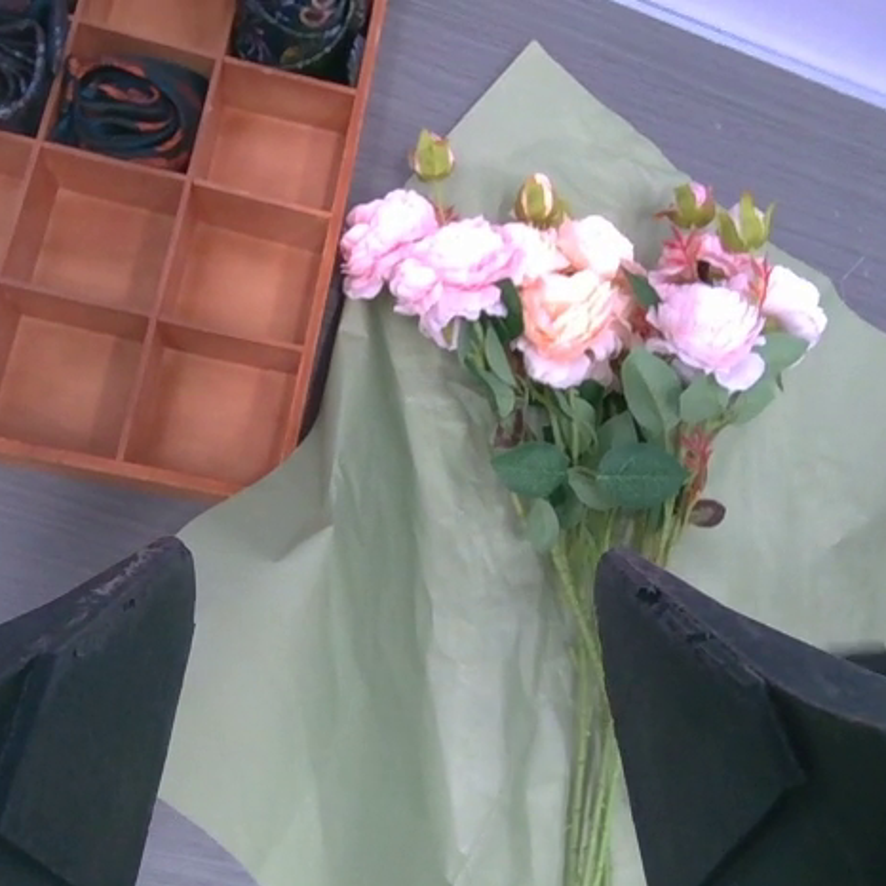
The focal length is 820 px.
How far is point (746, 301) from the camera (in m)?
0.476
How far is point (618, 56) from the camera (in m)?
0.596
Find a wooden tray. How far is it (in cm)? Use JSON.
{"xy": [54, 318], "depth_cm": 46.8}
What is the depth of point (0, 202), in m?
0.480
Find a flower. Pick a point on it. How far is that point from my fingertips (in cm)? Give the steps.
Where the fingertips would meet: pixel (390, 560), depth ≈ 14.9 cm
Flower: pixel (390, 223), depth ≈ 46.7 cm
Forward = object depth - fingertip depth = 46.7 - 14.9 = 31.8 cm
Right of the fingertips ≈ -0.5 cm
Down from the fingertips ≈ -15.3 cm
Distance = √(forward² + right² + down²) = √(31.8² + (-0.5)² + (-15.3)²) = 35.3 cm
